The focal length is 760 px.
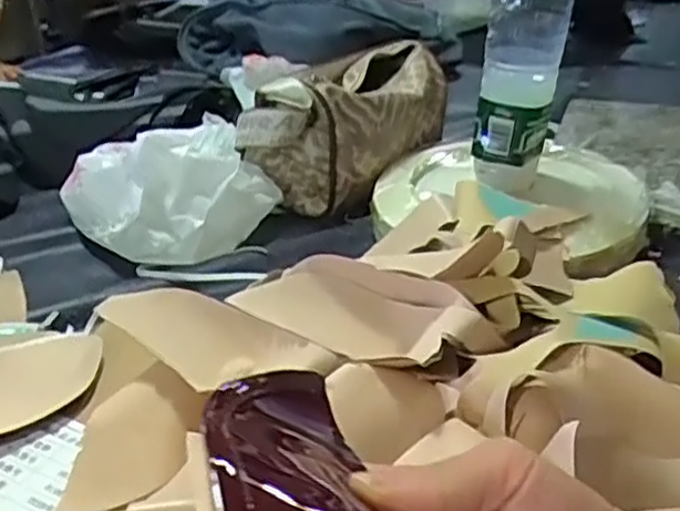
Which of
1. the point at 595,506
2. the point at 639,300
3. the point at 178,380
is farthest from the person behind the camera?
the point at 639,300

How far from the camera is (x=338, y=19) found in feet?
3.304

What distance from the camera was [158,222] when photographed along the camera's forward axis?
63.8cm

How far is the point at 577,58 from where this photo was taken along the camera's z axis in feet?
3.984

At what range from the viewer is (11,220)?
74.7 cm

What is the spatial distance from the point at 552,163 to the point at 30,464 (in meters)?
0.506

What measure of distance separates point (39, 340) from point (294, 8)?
66.5 cm

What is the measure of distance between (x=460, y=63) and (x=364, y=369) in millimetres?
828

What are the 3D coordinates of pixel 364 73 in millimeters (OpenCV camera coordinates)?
(25, -181, 764)

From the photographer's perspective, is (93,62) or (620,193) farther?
(93,62)

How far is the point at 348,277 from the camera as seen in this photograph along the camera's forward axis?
0.492 metres

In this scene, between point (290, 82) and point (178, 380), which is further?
point (290, 82)

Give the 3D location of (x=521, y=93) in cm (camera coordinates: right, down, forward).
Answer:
(14.5, -13.0, 61.4)

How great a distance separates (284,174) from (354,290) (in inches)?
10.24

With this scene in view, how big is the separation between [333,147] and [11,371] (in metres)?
0.329

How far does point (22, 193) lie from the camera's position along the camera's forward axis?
78.4 cm

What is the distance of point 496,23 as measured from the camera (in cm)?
62.2

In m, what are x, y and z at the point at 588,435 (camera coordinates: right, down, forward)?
(0.126, 0.091, 0.384)

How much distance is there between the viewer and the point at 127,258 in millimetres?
643

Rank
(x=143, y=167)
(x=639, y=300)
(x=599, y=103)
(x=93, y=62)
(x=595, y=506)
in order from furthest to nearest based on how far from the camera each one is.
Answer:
(x=93, y=62) > (x=599, y=103) > (x=143, y=167) > (x=639, y=300) > (x=595, y=506)

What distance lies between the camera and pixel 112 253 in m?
0.654

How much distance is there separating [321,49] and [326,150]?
34.2 centimetres

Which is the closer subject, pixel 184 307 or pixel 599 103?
pixel 184 307
